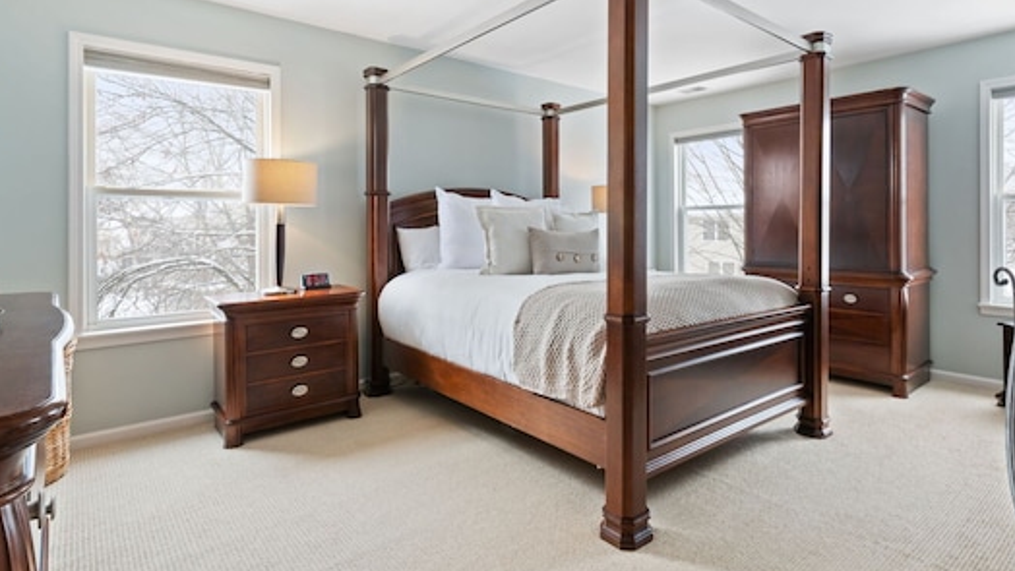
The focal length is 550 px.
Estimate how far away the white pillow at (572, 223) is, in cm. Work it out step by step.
Edge pixels: (551, 221), (599, 223)
True size ≈ 30.9 cm
Size in the image = √((599 − 551)² + (223 − 221)²) = 48 px
Depth = focal length × true size / size in the image = 550 × 30.9 / 48 = 354.1 cm
